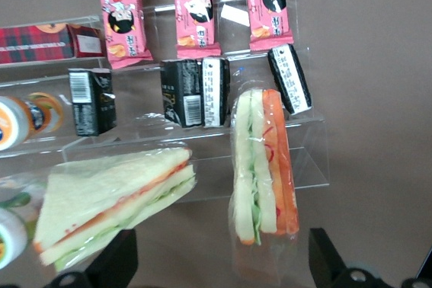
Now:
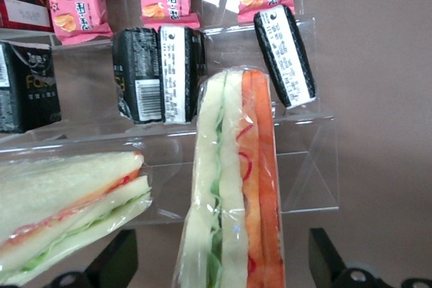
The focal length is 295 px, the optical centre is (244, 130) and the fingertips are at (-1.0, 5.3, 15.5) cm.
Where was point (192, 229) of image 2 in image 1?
[241, 191]
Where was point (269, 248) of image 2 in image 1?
[288, 201]
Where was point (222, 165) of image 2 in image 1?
[254, 153]
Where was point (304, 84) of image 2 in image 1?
[303, 97]
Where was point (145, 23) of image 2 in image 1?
[179, 50]
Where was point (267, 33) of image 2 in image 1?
[277, 62]
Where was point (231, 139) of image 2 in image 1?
[259, 136]
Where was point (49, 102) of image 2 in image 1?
[111, 112]
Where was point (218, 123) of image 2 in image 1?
[249, 126]
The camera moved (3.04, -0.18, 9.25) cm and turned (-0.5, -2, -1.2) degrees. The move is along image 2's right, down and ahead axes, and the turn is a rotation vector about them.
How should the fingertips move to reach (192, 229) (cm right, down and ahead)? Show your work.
Match in image 1: (241, 191)
Lens distortion: small
Corrected for the turn = (241, 191) rotated by (0.5, 2, 1.2) degrees = (250, 188)
Shift in x = 250 - 192 = 58 px
Pixels from centre = 250 - 244 = 6 px
Depth = (focal length * move right - pixels from centre * move ahead) / shift = (295 * 3.04 - 6 * 9.25) / 58 = (896.8 - 55.5) / 58 = 841.3 / 58 = 14.5 cm
Right of the camera = (x - centre x) * depth / focal length = (192 - 244) * 14.5 / 295 = -2.6 cm
Down from the camera = (y - centre y) * depth / focal length = (229 - 130) * 14.5 / 295 = 4.9 cm
From the fingertips = (right, down, depth) - fingertips = (-2.6, 4.9, 14.5) - (-1.0, 5.3, 15.5) = (-1.6, -0.4, -1.0) cm
If I closed now, would that point be between the fingertips? yes
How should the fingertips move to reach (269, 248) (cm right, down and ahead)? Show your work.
Match in image 1: (288, 201)
Lens distortion: small
Corrected for the turn = (288, 201) rotated by (0.5, 2, 1.2) degrees = (297, 200)
Shift in y = 200 - 248 = -48 px
Pixels from centre = 200 - 130 = 70 px
Depth = (focal length * move down - pixels from centre * move ahead) / shift = (295 * (-0.18) - 70 * 9.25) / (-48) = (-53.1 - 647.5) / (-48) = -700.6 / (-48) = 14.6 cm
Right of the camera = (x - centre x) * depth / focal length = (269 - 244) * 14.6 / 295 = 1.2 cm
Down from the camera = (y - centre y) * depth / focal length = (248 - 130) * 14.6 / 295 = 5.8 cm
From the fingertips = (right, down, depth) - fingertips = (1.2, 5.8, 14.6) - (-1.0, 5.3, 15.5) = (2.2, 0.5, -0.9) cm
If I closed now, would that point be between the fingertips? maybe
